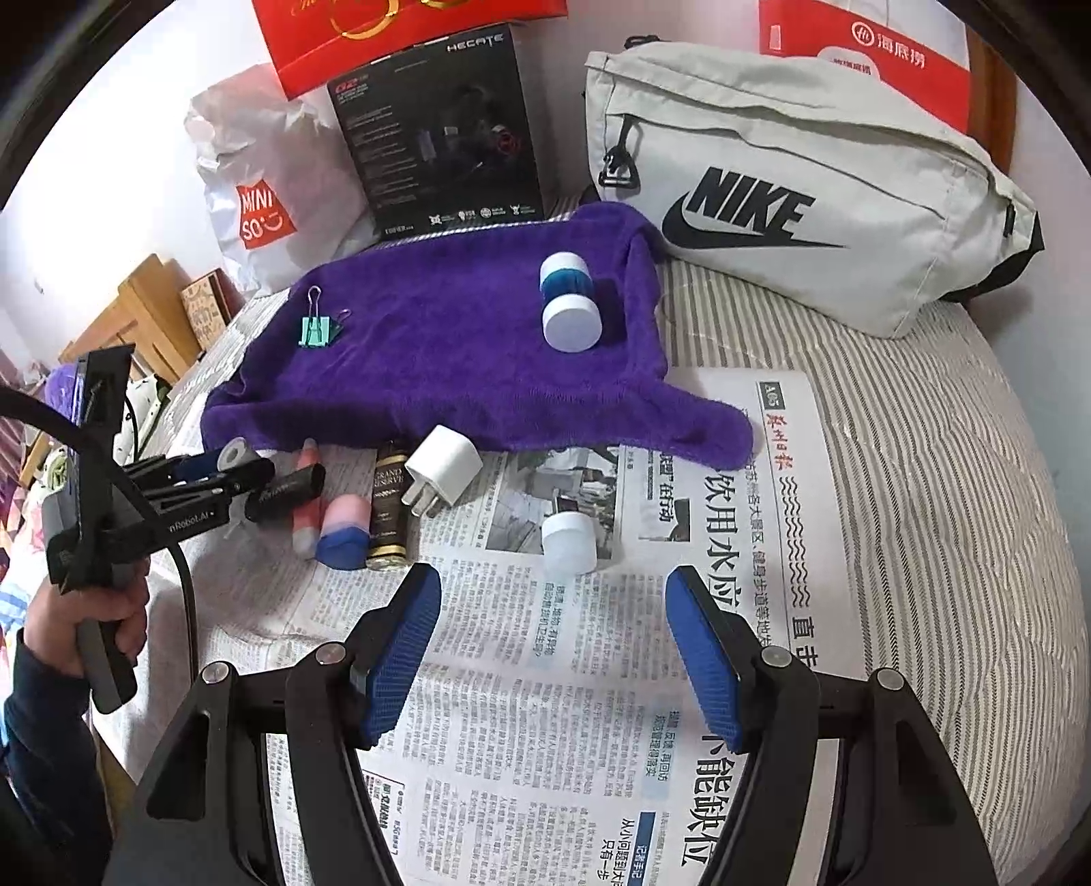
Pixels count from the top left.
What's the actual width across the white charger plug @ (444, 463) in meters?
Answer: around 0.032 metres
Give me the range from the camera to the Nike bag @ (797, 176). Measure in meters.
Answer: around 0.200 metres
